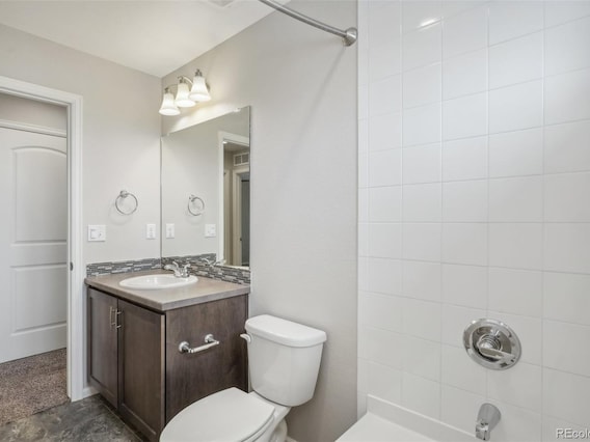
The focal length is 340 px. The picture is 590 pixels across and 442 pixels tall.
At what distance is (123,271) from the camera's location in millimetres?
2494

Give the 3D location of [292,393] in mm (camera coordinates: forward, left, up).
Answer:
(1537, 12, -774)

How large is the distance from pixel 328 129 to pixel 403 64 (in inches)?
16.5

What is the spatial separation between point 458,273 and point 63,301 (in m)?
3.39

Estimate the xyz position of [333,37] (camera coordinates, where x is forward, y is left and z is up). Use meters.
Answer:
(1.61, -0.18, 0.86)

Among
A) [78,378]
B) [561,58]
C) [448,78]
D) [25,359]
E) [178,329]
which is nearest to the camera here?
[561,58]

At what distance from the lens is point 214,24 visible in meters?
1.99

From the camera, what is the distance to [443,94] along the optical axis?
50.2 inches

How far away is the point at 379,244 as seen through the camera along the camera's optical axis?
145cm

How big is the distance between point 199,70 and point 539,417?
2.51m

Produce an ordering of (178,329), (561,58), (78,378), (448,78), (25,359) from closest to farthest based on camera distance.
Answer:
1. (561,58)
2. (448,78)
3. (178,329)
4. (78,378)
5. (25,359)

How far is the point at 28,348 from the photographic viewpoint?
2.96 metres

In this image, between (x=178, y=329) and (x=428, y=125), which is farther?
(x=178, y=329)

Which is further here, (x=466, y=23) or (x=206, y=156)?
(x=206, y=156)

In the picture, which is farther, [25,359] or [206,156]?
[25,359]

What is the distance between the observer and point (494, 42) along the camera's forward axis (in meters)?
1.16

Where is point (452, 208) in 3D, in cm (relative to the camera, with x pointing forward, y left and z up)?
(125, -57, 5)

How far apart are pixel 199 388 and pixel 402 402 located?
100cm

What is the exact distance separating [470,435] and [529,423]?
201mm

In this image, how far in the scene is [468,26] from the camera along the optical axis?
3.99ft

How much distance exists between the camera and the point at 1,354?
2796 millimetres

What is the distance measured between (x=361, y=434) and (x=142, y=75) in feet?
8.95

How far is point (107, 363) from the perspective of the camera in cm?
211
